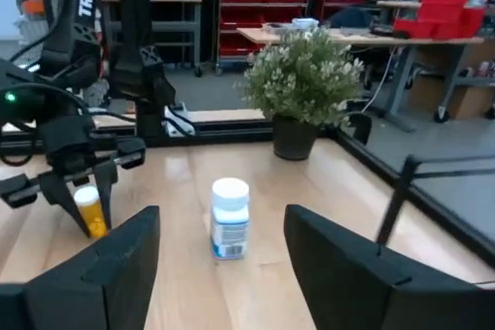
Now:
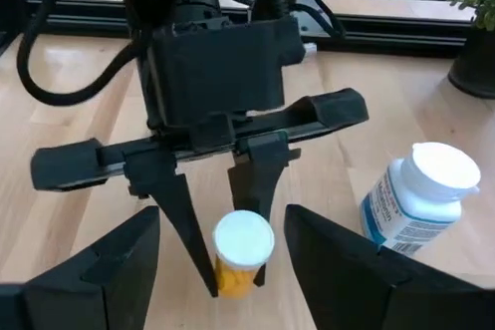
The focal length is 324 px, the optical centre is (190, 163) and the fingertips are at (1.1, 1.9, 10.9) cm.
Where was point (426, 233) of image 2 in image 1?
[236, 234]
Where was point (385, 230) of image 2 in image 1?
[216, 240]
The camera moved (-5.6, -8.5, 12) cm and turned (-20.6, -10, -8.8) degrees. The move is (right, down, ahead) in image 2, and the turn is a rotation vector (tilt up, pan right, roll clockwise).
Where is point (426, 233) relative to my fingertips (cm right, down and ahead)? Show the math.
In image 1: (236, 234)
Lens distortion: small
Corrected for the turn = (236, 234) rotated by (20.6, 10, 8.8) degrees = (292, 128)
Shift in x = 292 − 426 = -134 px
Pixels from centre = 292 − 190 = 102 px
Depth = (focal length × move right − pixels from centre × move ahead) ÷ shift = (324 × (-5.6) − 102 × 12) ÷ (-134) = (-1814.4 − 1224) ÷ (-134) = -3038.4 ÷ (-134) = 22.7 cm
Right of the camera ≈ 16.8 cm
Down from the camera ≈ 5.0 cm
From the fingertips = (right, down, depth) − fingertips = (16.8, 5.0, 22.7) − (1.1, 1.9, 10.9) = (15.7, 3.1, 11.8) cm
Would the fingertips close on that exact spot? no
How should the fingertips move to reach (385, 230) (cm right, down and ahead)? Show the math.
In image 1: (216, 240)
Lens distortion: small
Corrected for the turn = (216, 240) rotated by (20.6, 10, 8.8) degrees = (270, 130)
Shift in x = 270 − 385 = -115 px
Pixels from centre = 270 − 190 = 80 px
Depth = (focal length × move right − pixels from centre × move ahead) ÷ shift = (324 × (-5.6) − 80 × 12) ÷ (-115) = (-1814.4 − 960) ÷ (-115) = -2774.4 ÷ (-115) = 24.1 cm
Right of the camera ≈ 14.6 cm
Down from the camera ≈ 5.1 cm
From the fingertips = (right, down, depth) − fingertips = (14.6, 5.1, 24.1) − (1.1, 1.9, 10.9) = (13.5, 3.2, 13.2) cm
Would the fingertips close on that exact spot? no
